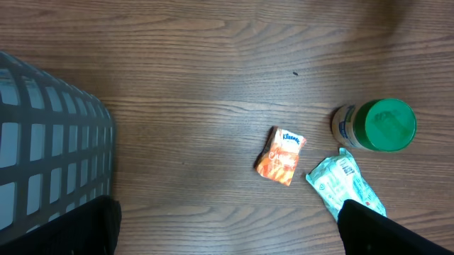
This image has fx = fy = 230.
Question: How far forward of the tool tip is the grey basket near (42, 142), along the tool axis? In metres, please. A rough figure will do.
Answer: 0.08 m.

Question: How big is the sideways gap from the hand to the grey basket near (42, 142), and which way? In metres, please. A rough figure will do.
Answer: 0.14 m to the left.

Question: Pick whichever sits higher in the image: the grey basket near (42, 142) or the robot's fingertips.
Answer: The grey basket near (42, 142).

